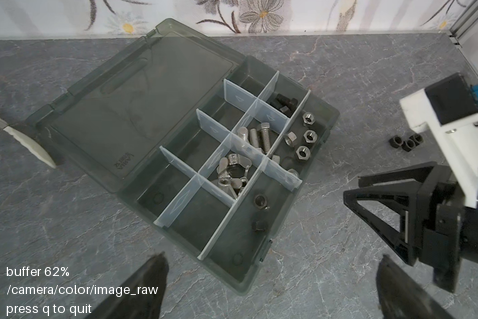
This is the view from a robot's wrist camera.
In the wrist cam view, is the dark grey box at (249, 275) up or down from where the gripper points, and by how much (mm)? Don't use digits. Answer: one hundred eighty-nine millimetres down
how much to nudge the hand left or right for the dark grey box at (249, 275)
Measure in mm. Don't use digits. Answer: twenty-seven millimetres left
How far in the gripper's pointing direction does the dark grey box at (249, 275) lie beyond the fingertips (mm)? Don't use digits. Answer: one hundred twenty-five millimetres
